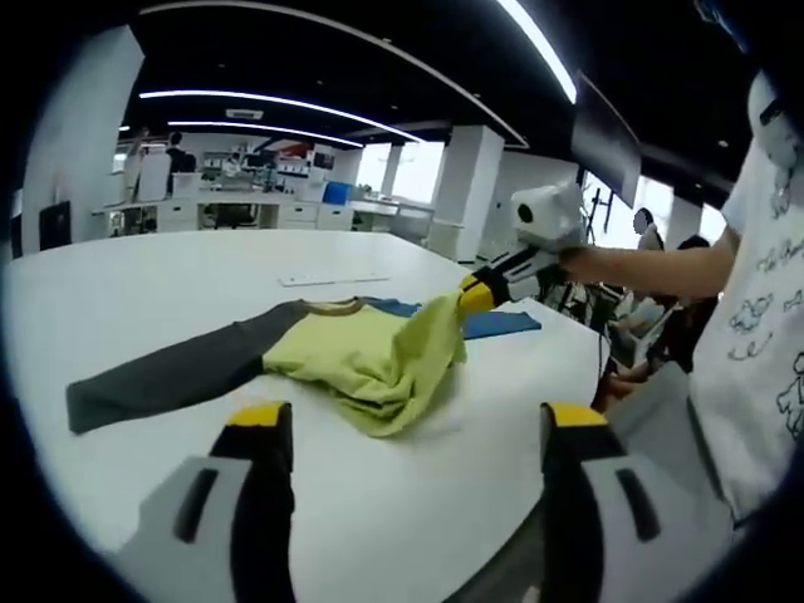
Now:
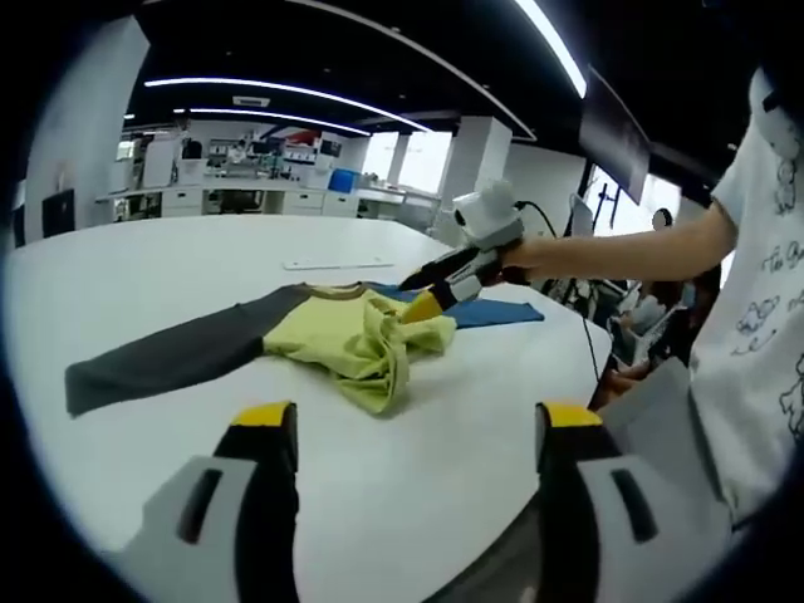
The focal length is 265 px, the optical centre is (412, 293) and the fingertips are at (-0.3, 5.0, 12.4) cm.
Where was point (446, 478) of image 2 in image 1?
[451, 493]
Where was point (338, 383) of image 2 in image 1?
[340, 401]
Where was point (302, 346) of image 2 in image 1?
[302, 364]
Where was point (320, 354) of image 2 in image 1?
[321, 372]
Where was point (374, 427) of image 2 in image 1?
[378, 447]
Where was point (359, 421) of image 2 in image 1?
[362, 441]
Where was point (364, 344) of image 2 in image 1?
[365, 361]
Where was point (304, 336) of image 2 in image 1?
[304, 353]
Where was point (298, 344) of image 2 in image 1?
[298, 363]
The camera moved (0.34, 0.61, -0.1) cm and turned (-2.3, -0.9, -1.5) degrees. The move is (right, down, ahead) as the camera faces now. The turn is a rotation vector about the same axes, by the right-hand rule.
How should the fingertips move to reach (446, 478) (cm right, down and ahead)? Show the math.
In image 1: (451, 493)
Lens distortion: too large to triangulate
Estimated depth ≈ 20.3 cm
Right of the camera ≈ 3.2 cm
Down from the camera ≈ 17.3 cm
Offset = (right, down, depth) - fingertips = (3.2, 17.3, 20.3) - (-0.3, 5.0, 12.4) = (3.5, 12.3, 7.9) cm
Between the fingers? no
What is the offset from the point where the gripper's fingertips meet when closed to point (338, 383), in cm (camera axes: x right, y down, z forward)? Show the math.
In image 1: (340, 401)
Lens distortion: small
Without the rotation = (340, 401) rotated by (2.3, 0.9, 1.5) degrees = (343, 387)
Shift in x = 343 - 338 = 5 px, too small to triangulate
Estimated depth ≈ 27.8 cm
Right of the camera ≈ -8.4 cm
Down from the camera ≈ 10.1 cm
Offset = (right, down, depth) - fingertips = (-8.4, 10.1, 27.8) - (-0.3, 5.0, 12.4) = (-8.1, 5.1, 15.4) cm
Between the fingers? no
